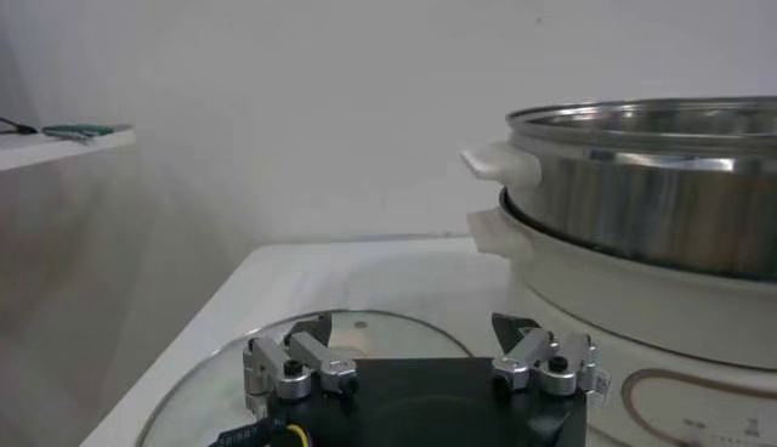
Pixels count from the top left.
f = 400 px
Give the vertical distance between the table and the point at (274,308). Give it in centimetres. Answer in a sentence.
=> It's 0.0cm up.
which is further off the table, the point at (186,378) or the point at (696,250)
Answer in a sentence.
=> The point at (696,250) is higher.
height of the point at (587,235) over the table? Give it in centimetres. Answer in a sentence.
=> It's 16.1cm up.
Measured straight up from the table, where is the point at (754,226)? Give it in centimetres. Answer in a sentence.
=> It's 18.3cm up.
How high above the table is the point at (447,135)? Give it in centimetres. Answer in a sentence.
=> Its height is 16.8cm.
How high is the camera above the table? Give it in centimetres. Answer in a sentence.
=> It's 25.9cm up.
